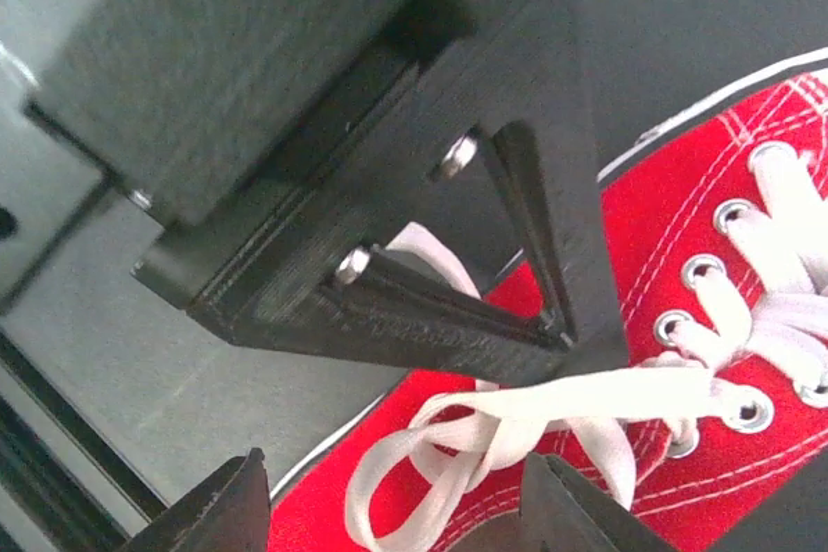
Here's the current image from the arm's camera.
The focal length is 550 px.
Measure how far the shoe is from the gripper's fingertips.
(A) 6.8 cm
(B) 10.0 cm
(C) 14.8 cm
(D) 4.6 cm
(A)

